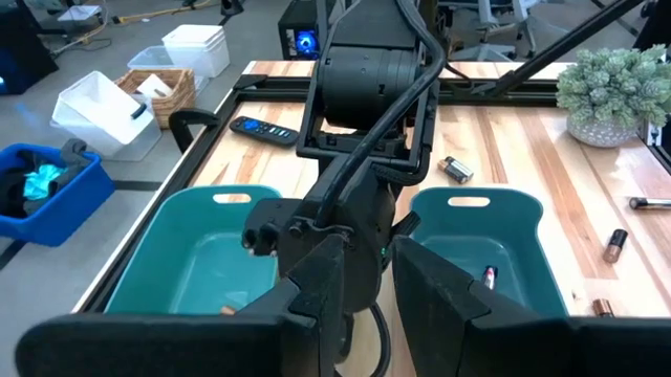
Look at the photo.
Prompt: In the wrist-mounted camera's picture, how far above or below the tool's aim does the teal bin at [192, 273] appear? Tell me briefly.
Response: Target offset 18.4 centimetres down.

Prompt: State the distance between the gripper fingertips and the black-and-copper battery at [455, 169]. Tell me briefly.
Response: approx 44.1 centimetres

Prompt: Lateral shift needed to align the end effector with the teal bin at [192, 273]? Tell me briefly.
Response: Estimate: 19.3 centimetres to the left.

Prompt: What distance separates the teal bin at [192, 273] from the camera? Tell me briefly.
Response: I'd say 41.9 centimetres.

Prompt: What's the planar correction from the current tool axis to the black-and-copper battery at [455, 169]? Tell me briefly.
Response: You'd move 16.5 centimetres to the right and 8.8 centimetres down.

